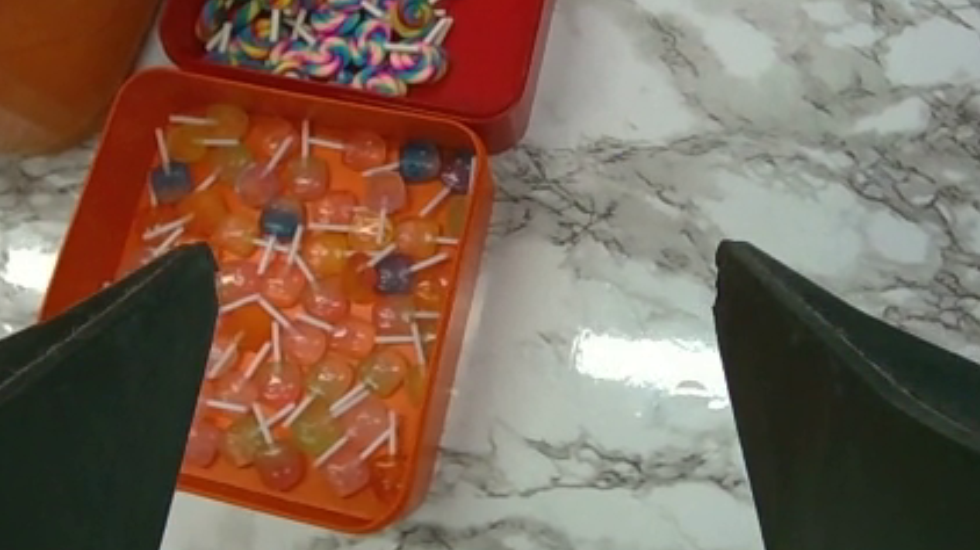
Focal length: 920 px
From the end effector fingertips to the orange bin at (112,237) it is 359 mm.
